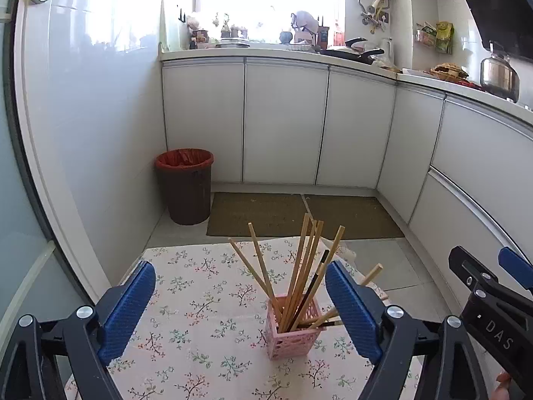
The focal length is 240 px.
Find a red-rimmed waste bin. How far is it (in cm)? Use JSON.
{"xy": [183, 170], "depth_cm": 91.3}
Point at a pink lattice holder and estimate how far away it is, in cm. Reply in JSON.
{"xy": [283, 345], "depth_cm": 30.3}
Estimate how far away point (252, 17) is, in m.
1.278
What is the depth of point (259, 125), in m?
1.099
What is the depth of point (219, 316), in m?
0.409
